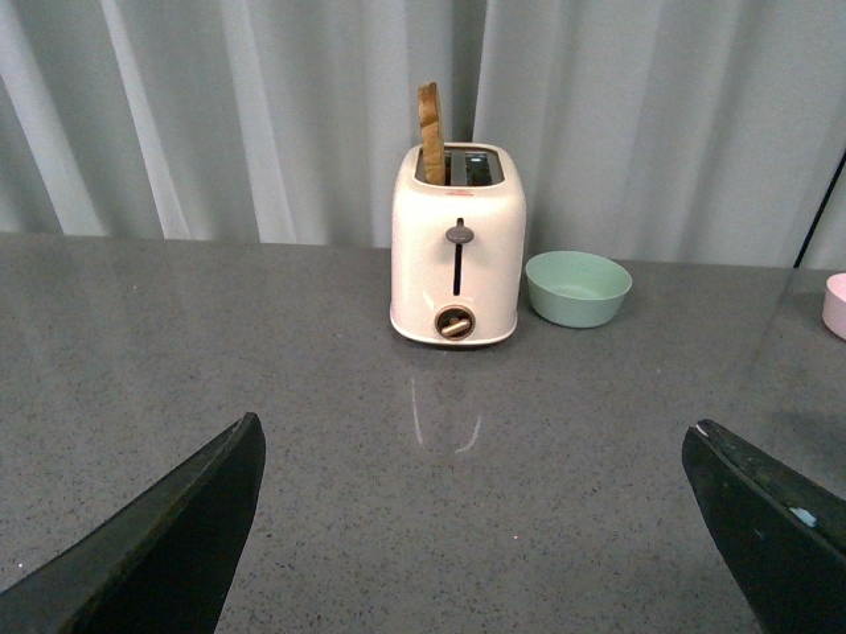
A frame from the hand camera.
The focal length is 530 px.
> Ignoring left-right and up-down, how far ahead of the fingers along the approach axis is the cream toaster located at column 459, row 243?
A) 18 centimetres
B) 37 centimetres
C) 77 centimetres
B) 37 centimetres
